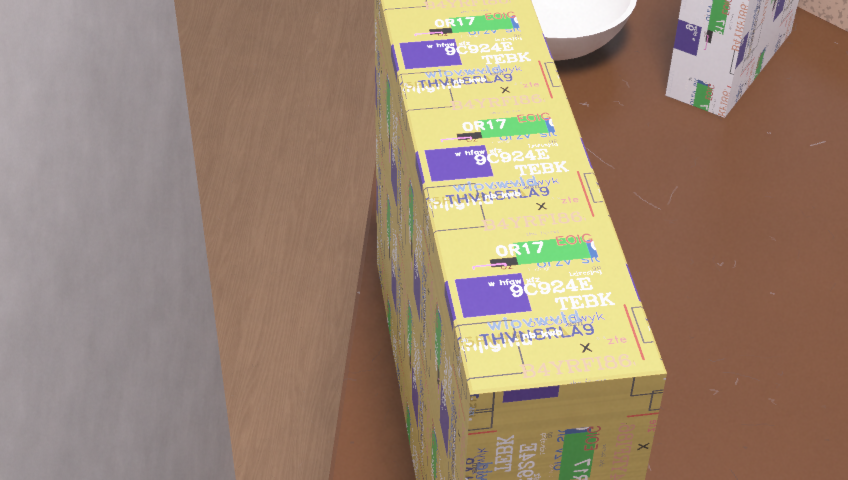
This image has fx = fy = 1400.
[INFO] pixel (130, 177) distance to camera: 100.0 centimeters.
[INFO] nearer the camera, pixel (453, 447) or pixel (613, 2): Pixel (453, 447).
[INFO] depth of pixel (536, 167): 45.0 centimeters.
[INFO] pixel (622, 445) depth value: 40.9 centimeters.
[INFO] range to pixel (286, 68): 216.9 centimeters.
[INFO] measured distance pixel (622, 445) to pixel (590, 431): 1.3 centimeters.
